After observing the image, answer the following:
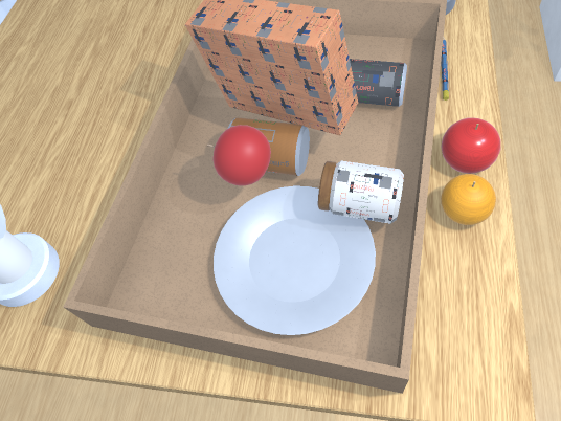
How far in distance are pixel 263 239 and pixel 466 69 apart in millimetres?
446

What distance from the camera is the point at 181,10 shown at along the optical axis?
37.77 inches

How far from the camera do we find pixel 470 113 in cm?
73.9

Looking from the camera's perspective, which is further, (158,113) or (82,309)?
(158,113)

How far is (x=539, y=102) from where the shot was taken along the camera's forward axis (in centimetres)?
187.4

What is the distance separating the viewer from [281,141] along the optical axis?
66.3 cm

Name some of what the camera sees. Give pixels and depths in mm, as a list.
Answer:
- jar (361, 191): 593 mm
- pencil (445, 71): 777 mm
- box (277, 59): 573 mm
- plate (292, 262): 642 mm

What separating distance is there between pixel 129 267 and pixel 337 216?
297 mm

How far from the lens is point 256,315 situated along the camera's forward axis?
0.60 meters

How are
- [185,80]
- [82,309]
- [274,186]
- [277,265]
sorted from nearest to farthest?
[82,309], [277,265], [274,186], [185,80]

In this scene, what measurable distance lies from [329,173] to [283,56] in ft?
0.50

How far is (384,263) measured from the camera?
24.75 inches

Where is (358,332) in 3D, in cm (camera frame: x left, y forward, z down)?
(-9.5, 58.8, 14.8)

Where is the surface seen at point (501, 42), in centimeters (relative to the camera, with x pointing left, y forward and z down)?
(-96.4, 206.3, -73.1)

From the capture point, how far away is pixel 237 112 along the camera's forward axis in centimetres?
79.7

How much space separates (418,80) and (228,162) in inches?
14.84

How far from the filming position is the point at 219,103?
0.81 m
